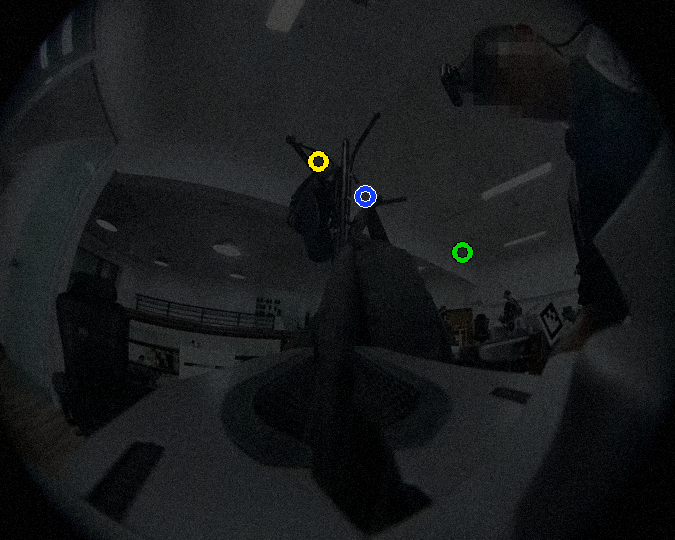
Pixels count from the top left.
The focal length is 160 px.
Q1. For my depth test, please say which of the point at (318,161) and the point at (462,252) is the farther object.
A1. The point at (462,252) is further away.

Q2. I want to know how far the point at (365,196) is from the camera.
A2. Around 2.12 meters.

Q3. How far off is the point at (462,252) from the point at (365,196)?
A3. My estimate is 3.55 meters.

